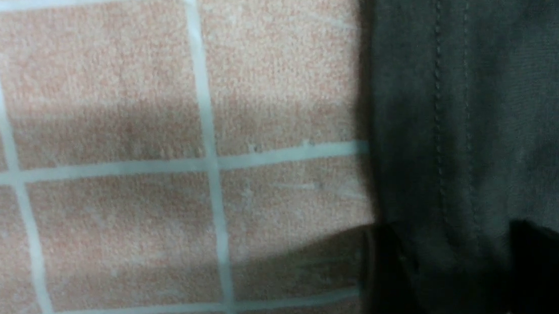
real distance the spot at pixel (59, 291) to the spot at pixel (293, 281) ... 0.062 meters
the spot at pixel (293, 281) camera distance ... 0.123 meters
measured distance the spot at pixel (20, 263) to the spot at pixel (394, 178) ... 0.098 meters
camera depth of the spot at pixel (20, 263) ... 0.120 meters
estimated depth of the spot at pixel (325, 100) ... 0.110 meters
viewer distance to the spot at pixel (157, 236) ... 0.119 meters
distance the spot at pixel (157, 236) to the spot at pixel (433, 303) ... 0.071 meters
camera range to the spot at pixel (59, 291) ... 0.122 meters
